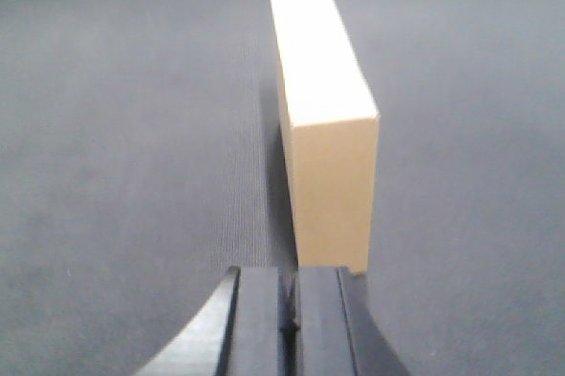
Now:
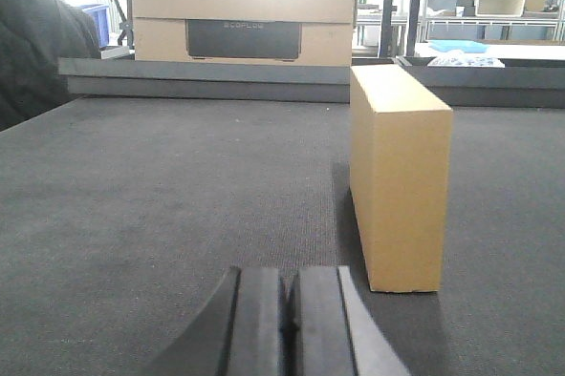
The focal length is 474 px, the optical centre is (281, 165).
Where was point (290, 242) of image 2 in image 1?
[216, 217]
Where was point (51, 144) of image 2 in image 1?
out of view
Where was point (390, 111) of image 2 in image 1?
[309, 123]
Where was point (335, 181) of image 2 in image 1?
[262, 114]
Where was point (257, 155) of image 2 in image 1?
[174, 78]
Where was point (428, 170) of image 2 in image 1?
[355, 175]
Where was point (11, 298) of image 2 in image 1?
out of view
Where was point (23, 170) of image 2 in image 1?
out of view
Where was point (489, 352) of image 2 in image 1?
[413, 346]
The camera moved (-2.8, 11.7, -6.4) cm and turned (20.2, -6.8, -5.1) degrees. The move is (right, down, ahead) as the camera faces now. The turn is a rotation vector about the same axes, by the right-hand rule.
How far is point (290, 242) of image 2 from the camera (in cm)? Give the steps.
Same point in image 1: (216, 217)
Lens distortion: small
Without the rotation = (216, 217) rotated by (-20.2, 6.8, 5.1) degrees = (257, 395)
Parallax in y = 395 - 242 = 153 px
Pixels from centre = 395 - 165 = 230 px
Depth = (focal length · move down - pixels from centre · move ahead) / parallax = (474 · 11.7 - 230 · (-6.4)) / 153 = (5545.8 - (-1472)) / 153 = 7017.8 / 153 = 45.9 cm
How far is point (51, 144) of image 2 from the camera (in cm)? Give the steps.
Same point in image 1: out of view, so can't triangulate
Estimated depth ≈ 74.4 cm
